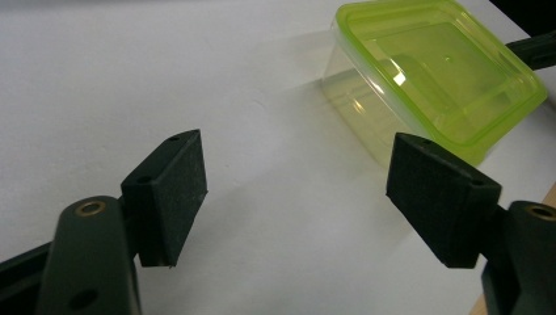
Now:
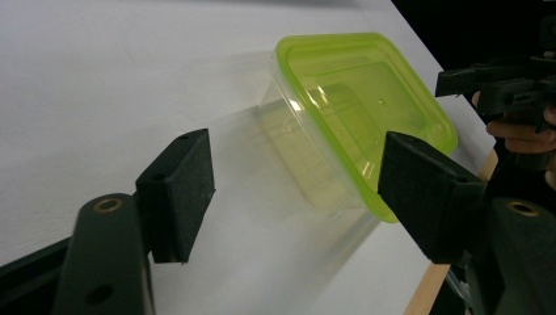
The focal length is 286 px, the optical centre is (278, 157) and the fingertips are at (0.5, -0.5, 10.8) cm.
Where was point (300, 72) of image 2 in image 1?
[361, 37]
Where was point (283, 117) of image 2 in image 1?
[347, 87]
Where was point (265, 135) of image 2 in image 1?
[330, 104]
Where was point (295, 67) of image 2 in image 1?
[357, 31]
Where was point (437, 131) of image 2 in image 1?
[518, 85]
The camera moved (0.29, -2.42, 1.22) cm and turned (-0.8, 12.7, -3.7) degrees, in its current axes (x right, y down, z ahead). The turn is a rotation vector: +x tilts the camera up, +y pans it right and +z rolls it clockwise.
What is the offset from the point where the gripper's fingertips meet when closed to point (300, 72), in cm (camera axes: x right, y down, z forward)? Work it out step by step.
Same point in image 1: (361, 37)
Lens distortion: small
With the camera's turn undone = (361, 37) rotated by (0.8, -12.7, 3.7) degrees = (303, 41)
Parallax in y = 41 - 72 = -31 px
Pixels from centre = 41 - 157 = -116 px
Depth = (focal length * move down - pixels from centre * move ahead) / parallax = (286 * (-2.42) - (-116) * 1.22) / (-31) = (-692.12 - (-141.52)) / (-31) = -550.6 / (-31) = 17.8 cm
Right of the camera = (x - centre x) * depth / focal length = (300 - 278) * 17.8 / 286 = 1.4 cm
Down from the camera = (y - centre y) * depth / focal length = (72 - 157) * 17.8 / 286 = -5.3 cm
Offset = (right, down, depth) - fingertips = (1.4, -5.3, 17.8) - (0.5, -0.5, 10.8) = (0.9, -4.8, 7.0) cm
Between the fingers? no
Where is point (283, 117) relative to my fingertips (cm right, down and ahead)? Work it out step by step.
Same point in image 1: (347, 87)
Lens distortion: small
With the camera's turn undone = (347, 87) rotated by (0.8, -12.7, 3.7) degrees = (287, 87)
Parallax in y = 87 - 117 = -30 px
Pixels from centre = 87 - 157 = -70 px
Depth = (focal length * move down - pixels from centre * move ahead) / parallax = (286 * (-2.42) - (-70) * 1.22) / (-30) = (-692.12 - (-85.4)) / (-30) = -606.72 / (-30) = 20.2 cm
Right of the camera = (x - centre x) * depth / focal length = (283 - 278) * 20.2 / 286 = 0.4 cm
Down from the camera = (y - centre y) * depth / focal length = (117 - 157) * 20.2 / 286 = -2.8 cm
Offset = (right, down, depth) - fingertips = (0.4, -2.8, 20.2) - (0.5, -0.5, 10.8) = (-0.1, -2.3, 9.4) cm
Between the fingers? no
